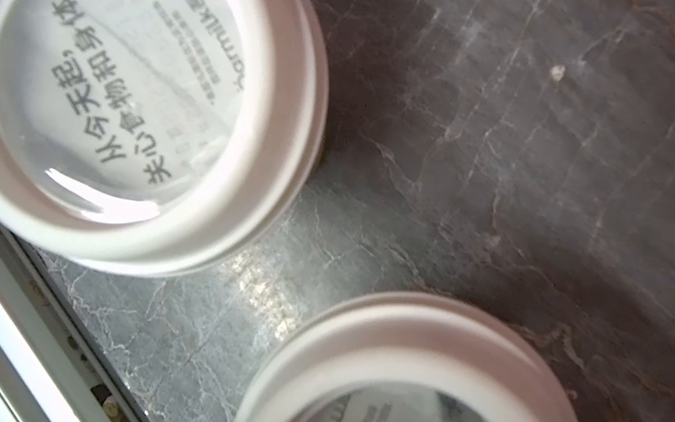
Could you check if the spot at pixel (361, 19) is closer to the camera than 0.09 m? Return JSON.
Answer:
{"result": false}
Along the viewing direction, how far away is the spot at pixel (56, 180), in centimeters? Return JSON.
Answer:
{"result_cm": 10.6}
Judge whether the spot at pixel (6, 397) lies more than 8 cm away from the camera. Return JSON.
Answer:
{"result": true}
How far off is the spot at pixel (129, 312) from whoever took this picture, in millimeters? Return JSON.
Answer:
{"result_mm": 184}
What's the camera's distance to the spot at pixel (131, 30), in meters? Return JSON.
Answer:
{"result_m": 0.108}
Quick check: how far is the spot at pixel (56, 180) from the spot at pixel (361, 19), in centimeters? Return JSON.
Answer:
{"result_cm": 10.1}
